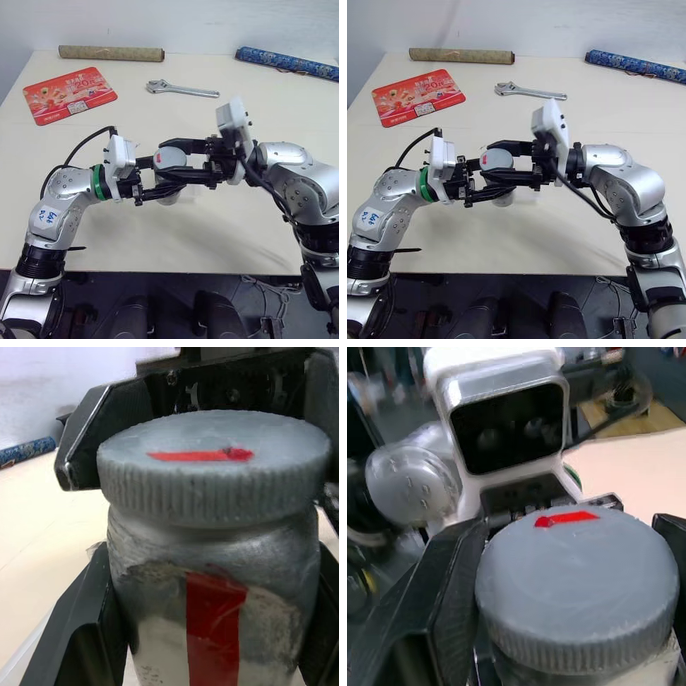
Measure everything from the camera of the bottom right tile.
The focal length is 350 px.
| the lid at <576, 588> physical width | 4 centimetres |
| the lid at <576, 588> camera depth | 7 centimetres |
